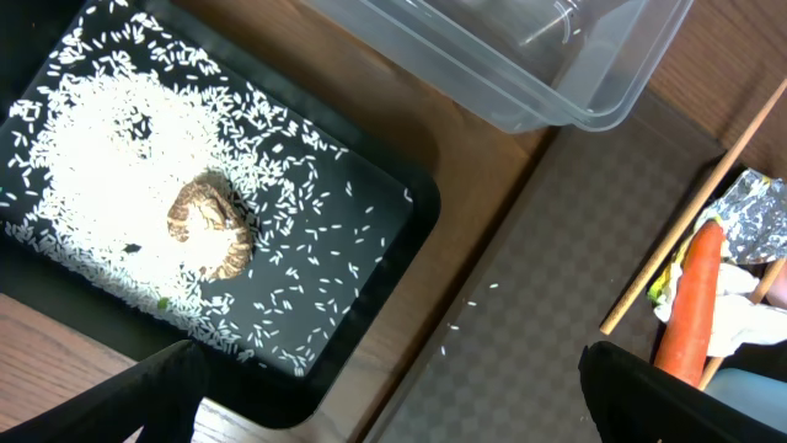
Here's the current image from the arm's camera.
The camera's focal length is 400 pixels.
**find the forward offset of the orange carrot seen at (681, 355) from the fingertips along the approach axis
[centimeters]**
15.6 cm

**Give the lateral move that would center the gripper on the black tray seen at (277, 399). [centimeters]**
8.1 cm to the left

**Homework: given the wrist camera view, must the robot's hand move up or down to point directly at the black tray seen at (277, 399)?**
down

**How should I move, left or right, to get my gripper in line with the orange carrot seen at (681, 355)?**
right

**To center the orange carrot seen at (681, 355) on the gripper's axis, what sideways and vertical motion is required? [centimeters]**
21.8 cm to the right, then 15.1 cm down

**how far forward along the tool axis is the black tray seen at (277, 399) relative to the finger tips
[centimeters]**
12.1 cm

